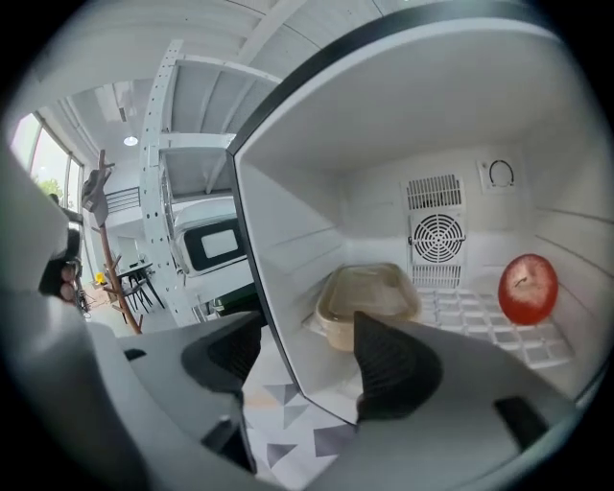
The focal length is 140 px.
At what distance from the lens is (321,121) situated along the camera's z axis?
0.336 feet

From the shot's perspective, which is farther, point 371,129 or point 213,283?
point 213,283

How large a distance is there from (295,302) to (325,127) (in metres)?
0.212

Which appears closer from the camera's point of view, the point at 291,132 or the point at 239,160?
the point at 291,132

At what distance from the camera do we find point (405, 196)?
213 mm

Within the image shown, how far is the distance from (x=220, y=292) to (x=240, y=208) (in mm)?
311

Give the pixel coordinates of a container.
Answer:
(369,294)

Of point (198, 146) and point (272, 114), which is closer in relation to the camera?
point (272, 114)

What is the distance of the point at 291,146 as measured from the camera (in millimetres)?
135

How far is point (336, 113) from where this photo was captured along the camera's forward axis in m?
0.093

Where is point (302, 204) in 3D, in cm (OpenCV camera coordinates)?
(-0.6, -5.6, 20.8)

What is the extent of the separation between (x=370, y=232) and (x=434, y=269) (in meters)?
0.135

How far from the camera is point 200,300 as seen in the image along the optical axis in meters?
0.316

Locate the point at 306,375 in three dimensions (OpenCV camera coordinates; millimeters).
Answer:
(0, 240, 207)

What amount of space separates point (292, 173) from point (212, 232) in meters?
0.421

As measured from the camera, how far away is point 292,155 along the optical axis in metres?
0.156

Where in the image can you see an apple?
[528, 287]

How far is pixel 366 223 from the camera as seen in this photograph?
10.66 inches

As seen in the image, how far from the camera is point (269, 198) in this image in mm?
168
